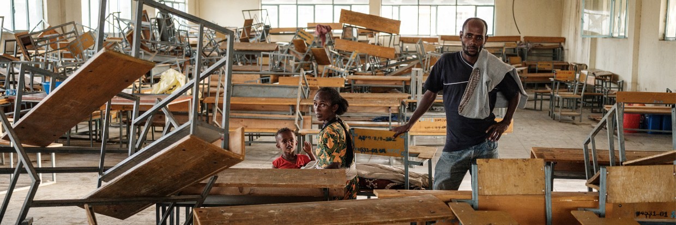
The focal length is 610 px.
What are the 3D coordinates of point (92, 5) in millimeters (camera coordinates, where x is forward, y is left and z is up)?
(17156, 6849, 2987)

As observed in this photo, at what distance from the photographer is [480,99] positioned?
9.92ft

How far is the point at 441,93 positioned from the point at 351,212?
670 cm

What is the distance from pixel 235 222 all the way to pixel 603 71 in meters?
13.8

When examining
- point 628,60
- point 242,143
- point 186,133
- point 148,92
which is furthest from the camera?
point 628,60

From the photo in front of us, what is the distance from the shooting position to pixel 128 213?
2688mm

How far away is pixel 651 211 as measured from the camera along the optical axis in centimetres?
272

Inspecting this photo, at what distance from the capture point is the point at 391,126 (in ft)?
22.2

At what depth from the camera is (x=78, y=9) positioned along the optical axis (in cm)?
1623

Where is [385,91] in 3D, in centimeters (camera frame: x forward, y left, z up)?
(1039, -80, 36)

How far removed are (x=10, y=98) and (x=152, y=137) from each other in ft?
5.99

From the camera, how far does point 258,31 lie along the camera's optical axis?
15.0 m

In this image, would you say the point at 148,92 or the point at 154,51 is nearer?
the point at 148,92

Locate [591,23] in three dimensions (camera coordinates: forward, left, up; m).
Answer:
(15.18, -6.28, 2.21)

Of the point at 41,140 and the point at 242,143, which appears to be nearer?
the point at 242,143

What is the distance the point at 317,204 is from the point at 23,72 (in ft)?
4.73

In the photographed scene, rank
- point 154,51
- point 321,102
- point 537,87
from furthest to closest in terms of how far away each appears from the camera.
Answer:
point 537,87
point 154,51
point 321,102

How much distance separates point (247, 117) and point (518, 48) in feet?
46.5

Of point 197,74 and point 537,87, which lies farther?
point 537,87

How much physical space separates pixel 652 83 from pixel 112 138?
9.32 m

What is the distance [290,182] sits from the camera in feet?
9.13

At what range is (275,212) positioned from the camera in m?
2.42

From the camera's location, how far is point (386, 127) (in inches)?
273
